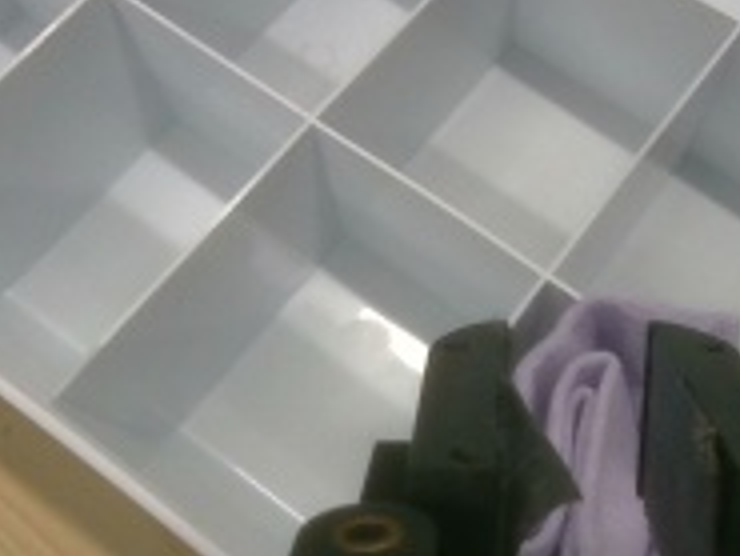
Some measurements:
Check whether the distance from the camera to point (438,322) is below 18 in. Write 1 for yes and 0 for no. 1
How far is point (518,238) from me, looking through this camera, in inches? Around 9.3 in.
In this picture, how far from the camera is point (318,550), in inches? I'd estimate 2.7 in.
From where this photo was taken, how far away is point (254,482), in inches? 8.5 in from the camera.
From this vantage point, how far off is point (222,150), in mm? Maybe 252 mm.
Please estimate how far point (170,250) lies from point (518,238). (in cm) I get 9.4 cm.
